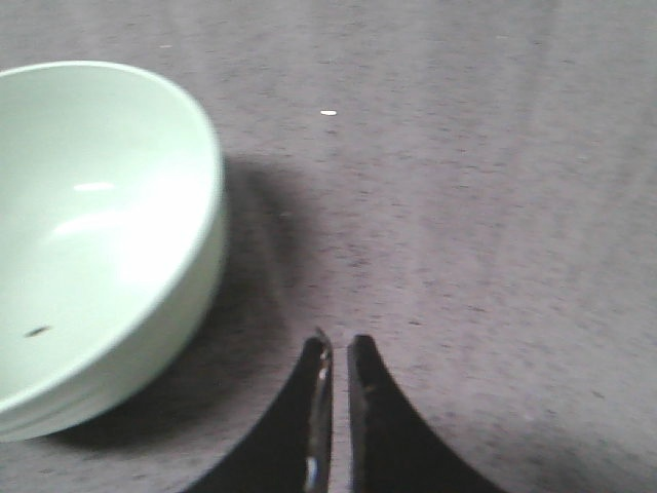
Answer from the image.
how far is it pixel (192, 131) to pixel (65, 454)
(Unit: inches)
6.5 in
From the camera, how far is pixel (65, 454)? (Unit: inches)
9.5 in
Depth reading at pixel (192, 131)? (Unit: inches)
9.7 in
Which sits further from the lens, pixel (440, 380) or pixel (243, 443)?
pixel (440, 380)
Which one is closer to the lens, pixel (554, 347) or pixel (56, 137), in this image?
pixel (554, 347)
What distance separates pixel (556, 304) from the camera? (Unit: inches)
10.5 in
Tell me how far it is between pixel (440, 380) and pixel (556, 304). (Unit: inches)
3.0 in
